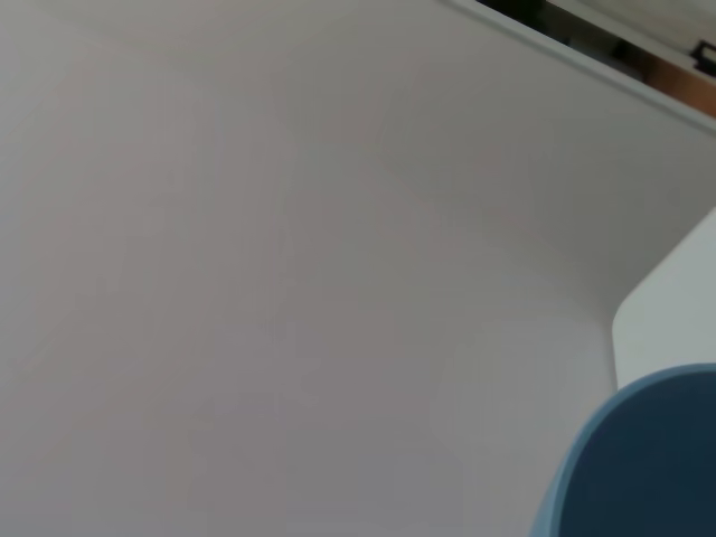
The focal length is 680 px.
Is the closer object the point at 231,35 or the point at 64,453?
the point at 64,453

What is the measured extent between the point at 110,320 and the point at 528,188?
1.907 feet

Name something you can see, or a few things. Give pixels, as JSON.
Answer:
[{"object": "blue bowl", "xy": [650, 471]}]

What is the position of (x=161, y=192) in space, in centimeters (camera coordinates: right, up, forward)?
(-17.1, 7.1, 62.1)

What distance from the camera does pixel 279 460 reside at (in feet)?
1.570

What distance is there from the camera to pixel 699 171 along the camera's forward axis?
1139mm

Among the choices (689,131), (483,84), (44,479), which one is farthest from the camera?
(689,131)

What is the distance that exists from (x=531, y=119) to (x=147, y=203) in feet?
2.135

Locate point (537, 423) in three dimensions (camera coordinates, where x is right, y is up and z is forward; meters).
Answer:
(0.162, -0.132, 0.596)

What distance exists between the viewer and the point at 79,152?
0.620 m

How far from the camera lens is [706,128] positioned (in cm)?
133.6

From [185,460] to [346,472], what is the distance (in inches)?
4.51

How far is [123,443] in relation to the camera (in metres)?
0.446

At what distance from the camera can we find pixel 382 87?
930 mm

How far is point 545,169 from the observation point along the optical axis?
0.942 meters

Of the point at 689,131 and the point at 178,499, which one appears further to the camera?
the point at 689,131

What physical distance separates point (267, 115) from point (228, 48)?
0.443 feet

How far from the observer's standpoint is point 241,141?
28.41 inches
